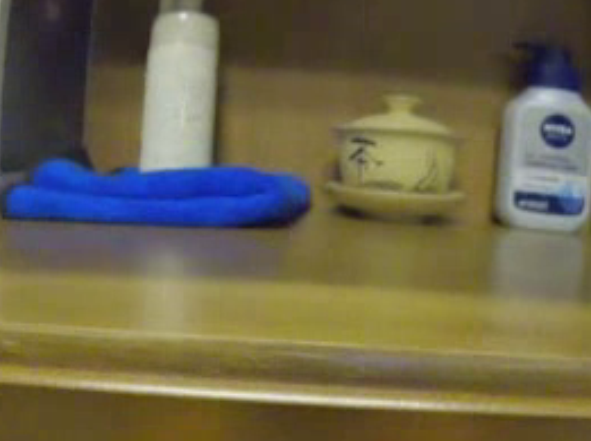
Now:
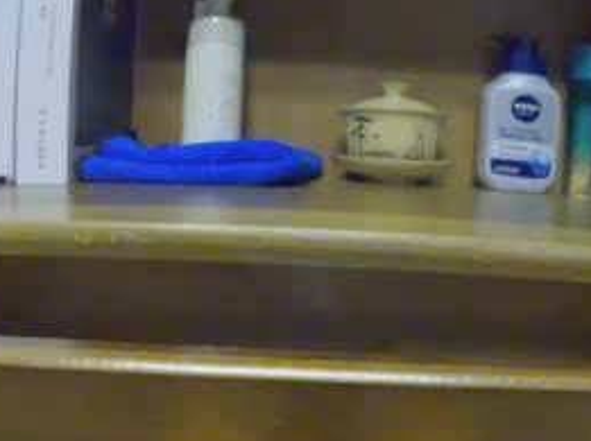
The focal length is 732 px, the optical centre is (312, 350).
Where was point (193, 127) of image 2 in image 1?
[154, 147]
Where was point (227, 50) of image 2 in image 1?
[197, 53]
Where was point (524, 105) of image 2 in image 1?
[555, 126]
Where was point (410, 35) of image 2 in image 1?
[416, 39]
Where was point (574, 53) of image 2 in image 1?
out of view
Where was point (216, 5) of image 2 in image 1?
out of view
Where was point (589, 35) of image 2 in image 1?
out of view
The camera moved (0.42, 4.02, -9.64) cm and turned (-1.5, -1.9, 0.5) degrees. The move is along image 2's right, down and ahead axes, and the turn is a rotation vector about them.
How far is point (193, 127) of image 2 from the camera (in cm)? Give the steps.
Match in image 1: (154, 147)
Lens distortion: too large to triangulate
Depth ≈ 50.8 cm
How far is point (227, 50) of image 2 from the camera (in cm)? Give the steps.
Match in image 1: (197, 53)
Lens distortion: too large to triangulate
Depth ≈ 49.4 cm
